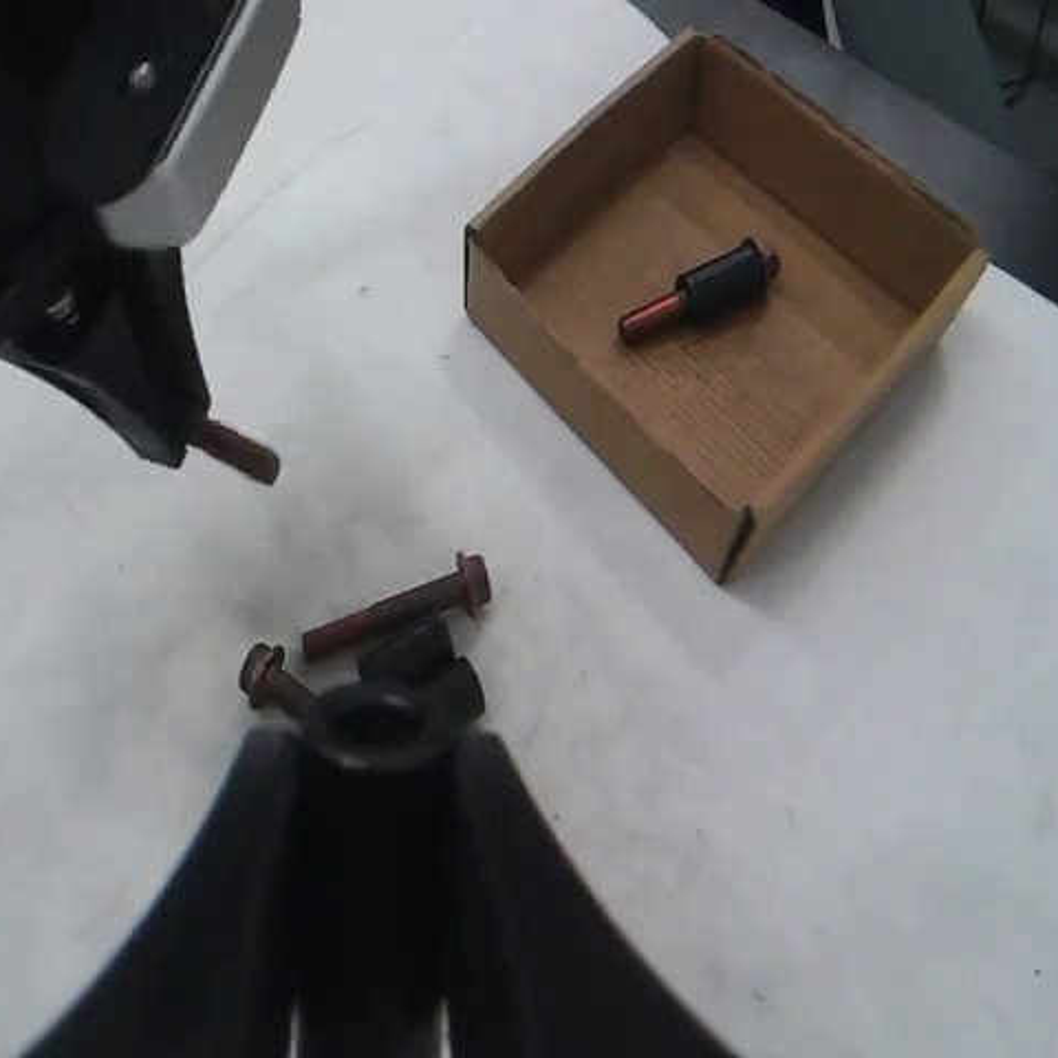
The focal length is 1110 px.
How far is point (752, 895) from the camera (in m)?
0.307
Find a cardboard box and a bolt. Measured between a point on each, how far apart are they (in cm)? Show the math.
Cardboard box: pixel (719, 419), depth ≈ 36.9 cm
Bolt: pixel (463, 589), depth ≈ 34.3 cm
Offset in the image plane ≈ 10.1 cm
Depth offset = 36.9 − 34.3 = 2.6 cm
Straight-line distance = √(offset in the image plane² + depth offset²) = √(10.1² + 2.6²) = 10.4 cm
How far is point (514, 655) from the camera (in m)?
0.340
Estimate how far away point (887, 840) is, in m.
0.309
